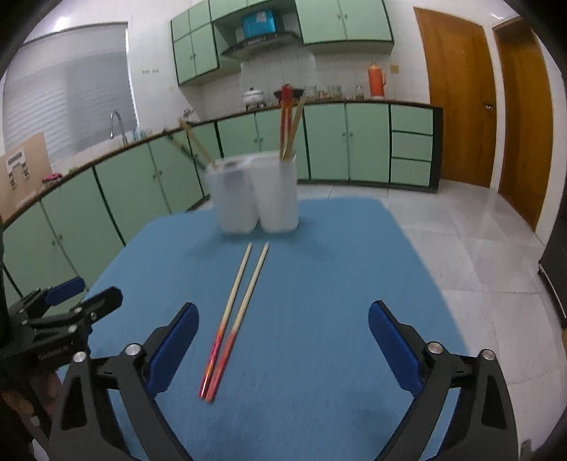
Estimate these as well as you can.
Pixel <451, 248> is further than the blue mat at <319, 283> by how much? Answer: ~2.4 feet
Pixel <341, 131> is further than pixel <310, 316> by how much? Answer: ~4.6 feet
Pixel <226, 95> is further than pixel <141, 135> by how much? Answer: ~2.0 feet
